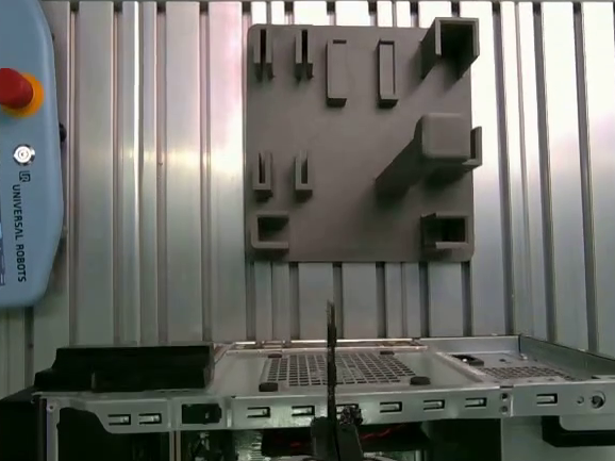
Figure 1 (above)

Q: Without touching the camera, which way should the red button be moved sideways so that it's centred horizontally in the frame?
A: right
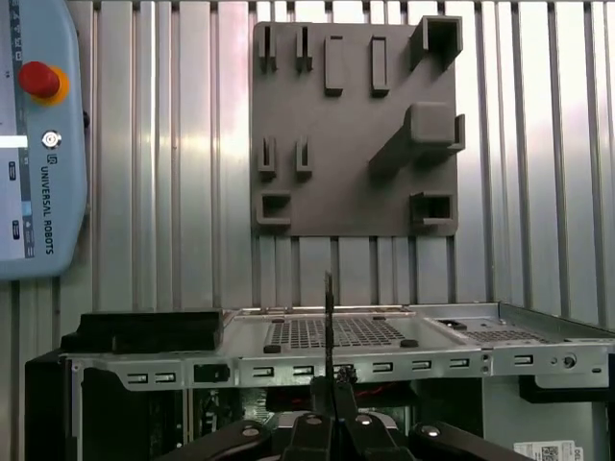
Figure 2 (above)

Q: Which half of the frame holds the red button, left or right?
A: left
